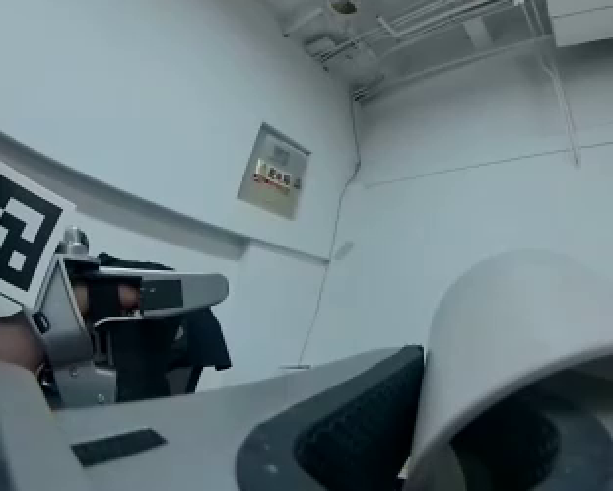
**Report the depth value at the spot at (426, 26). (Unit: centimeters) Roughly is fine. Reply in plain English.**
It's roughly 171 centimetres from the lens.

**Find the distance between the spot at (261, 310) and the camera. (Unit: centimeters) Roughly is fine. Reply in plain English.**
Somewhere near 206 centimetres.

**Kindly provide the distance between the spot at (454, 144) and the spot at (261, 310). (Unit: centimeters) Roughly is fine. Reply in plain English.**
My estimate is 176 centimetres.

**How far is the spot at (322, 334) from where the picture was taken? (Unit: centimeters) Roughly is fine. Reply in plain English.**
The spot at (322, 334) sits about 224 centimetres away.

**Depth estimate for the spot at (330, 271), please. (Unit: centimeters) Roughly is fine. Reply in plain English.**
Somewhere near 236 centimetres.

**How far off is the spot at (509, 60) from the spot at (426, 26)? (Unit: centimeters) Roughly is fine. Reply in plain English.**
About 71 centimetres.

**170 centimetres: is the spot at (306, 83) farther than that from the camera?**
Yep.

